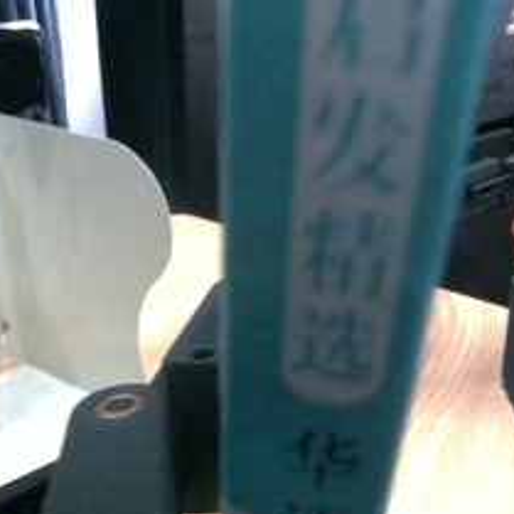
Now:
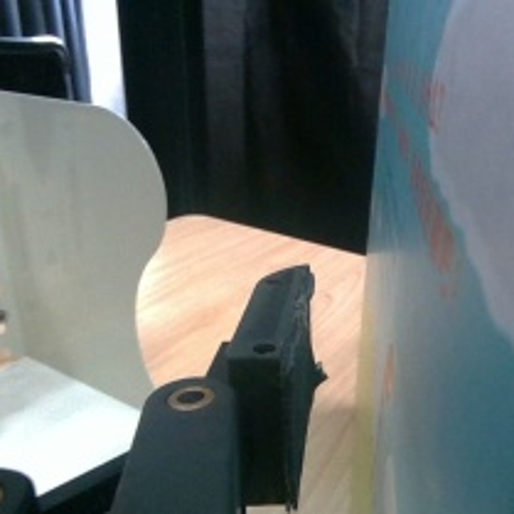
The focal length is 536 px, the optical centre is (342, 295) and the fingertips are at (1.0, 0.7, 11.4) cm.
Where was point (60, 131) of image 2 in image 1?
[62, 154]
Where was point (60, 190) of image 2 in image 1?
[60, 206]
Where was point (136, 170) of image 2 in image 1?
[138, 195]
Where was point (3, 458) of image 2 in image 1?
[9, 463]
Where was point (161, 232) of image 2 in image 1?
[167, 258]
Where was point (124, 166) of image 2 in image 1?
[125, 188]
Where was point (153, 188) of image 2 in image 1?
[156, 213]
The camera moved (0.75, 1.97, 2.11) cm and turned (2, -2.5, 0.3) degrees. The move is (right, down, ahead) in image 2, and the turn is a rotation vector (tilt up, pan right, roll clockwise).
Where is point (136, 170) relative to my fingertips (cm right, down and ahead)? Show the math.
Same point in image 1: (138, 195)
Lens distortion: small
With the camera's turn undone = (138, 195) rotated by (-2, 2.5, -0.3) degrees = (165, 217)
Disparity in y = 217 - 170 = 47 px
Pixels from centre = 217 - 295 = -78 px
Depth = (focal length * move down - pixels from centre * move ahead) / disparity = (536 * 1.97 - (-78) * 2.11) / 47 = (1055.92 - (-164.58)) / 47 = 1220.5 / 47 = 26.0 cm
Right of the camera = (x - centre x) * depth / focal length = (136 - 342) * 26.0 / 536 = -10.0 cm
Down from the camera = (y - centre y) * depth / focal length = (170 - 295) * 26.0 / 536 = -6.1 cm
Offset = (right, down, depth) - fingertips = (-10.0, -6.1, 26.0) - (1.0, 0.7, 11.4) = (-11.0, -6.8, 14.6) cm
Is that point where the fingertips would close? no
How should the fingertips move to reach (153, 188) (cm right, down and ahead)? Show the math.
Same point in image 1: (156, 213)
Lens distortion: small
With the camera's turn undone = (156, 213) rotated by (-2, 2.5, -0.3) degrees = (182, 234)
Disparity in y = 234 - 188 = 46 px
Pixels from centre = 234 - 295 = -61 px
Depth = (focal length * move down - pixels from centre * move ahead) / disparity = (536 * 1.97 - (-61) * 2.11) / 46 = (1055.92 - (-128.71)) / 46 = 1184.63 / 46 = 25.8 cm
Right of the camera = (x - centre x) * depth / focal length = (153 - 342) * 25.8 / 536 = -9.1 cm
Down from the camera = (y - centre y) * depth / focal length = (188 - 295) * 25.8 / 536 = -5.2 cm
Offset = (right, down, depth) - fingertips = (-9.1, -5.2, 25.8) - (1.0, 0.7, 11.4) = (-10.1, -5.9, 14.4) cm
Is that point where the fingertips would close? no
